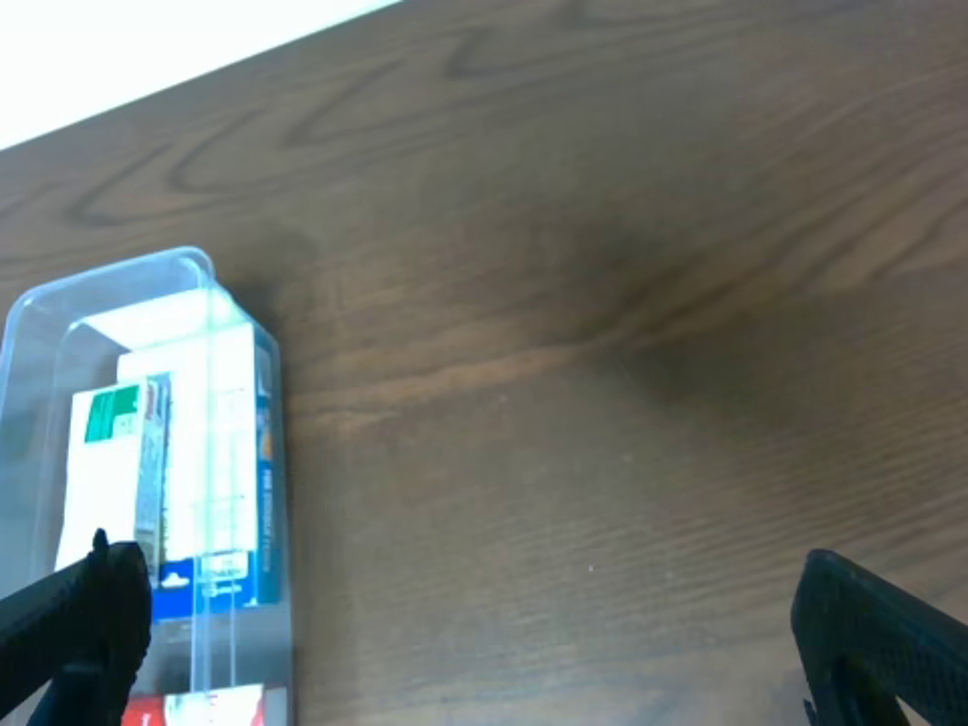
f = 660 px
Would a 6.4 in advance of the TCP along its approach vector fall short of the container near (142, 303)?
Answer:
Yep.
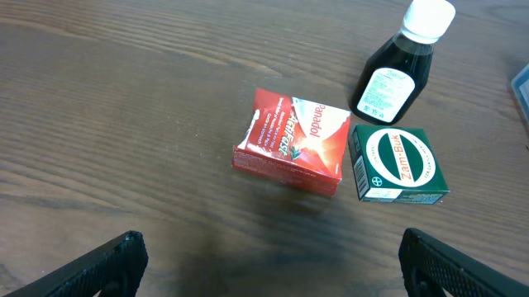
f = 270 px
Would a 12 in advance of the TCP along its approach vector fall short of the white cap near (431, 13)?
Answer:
Nope.
